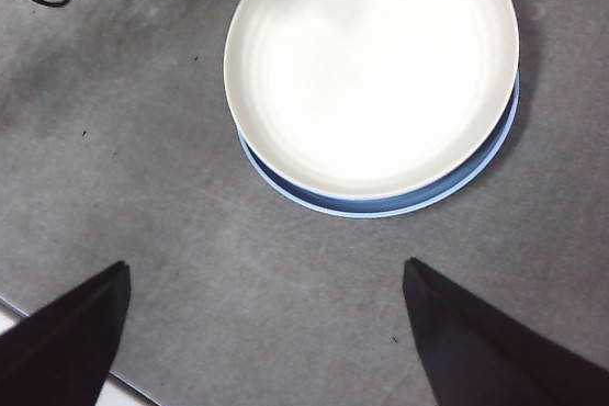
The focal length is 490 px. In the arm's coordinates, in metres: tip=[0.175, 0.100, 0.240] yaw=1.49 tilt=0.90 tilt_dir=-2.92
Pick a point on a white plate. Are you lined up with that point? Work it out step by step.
White plate: at (371, 66)
Where the gripper would land, going straight down: (384, 359)
Gap right in the image ~ 0.014 m (as if seen from straight overhead; perspective puts the point's pixel left of the landing spot)
Gap up in the image ~ 0.200 m
Image right, in the arm's axes = (cos(yaw), sin(yaw)) = (cos(1.49), sin(1.49)) = (0.081, 0.997)
Image up, in the arm's axes = (-sin(yaw), cos(yaw)) = (-0.997, 0.081)
Move = gap right * image right + gap up * image up = 0.014 * (0.081, 0.997) + 0.200 * (-0.997, 0.081) = (-0.198, 0.030) m
New position = tip + move = (0.175, 0.100) + (-0.198, 0.030) = (-0.023, 0.130) m
Length of the move = sqrt((-0.198)**2 + 0.030**2) = 0.200 m
Lined up (within 0.02 m)? 0.200 >= 0.02, so no
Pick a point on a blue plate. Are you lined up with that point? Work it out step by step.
Blue plate: at (395, 205)
Where the gripper would land, going straight down: (384, 359)
Gap right in the image ~ 0.019 m
Gap up in the image ~ 0.093 m
Image right, in the arm's axes = (cos(yaw), sin(yaw)) = (cos(1.49), sin(1.49)) = (0.081, 0.997)
Image up, in the arm's axes = (-sin(yaw), cos(yaw)) = (-0.997, 0.081)
Move = gap right * image right + gap up * image up = 0.019 * (0.081, 0.997) + 0.093 * (-0.997, 0.081) = (-0.091, 0.026) m
New position = tip + move = (0.175, 0.100) + (-0.091, 0.026) = (0.084, 0.126) m
Length of the move = sqrt((-0.091)**2 + 0.026**2) = 0.095 m
Lined up (within 0.02 m)? 0.095 >= 0.02, so no
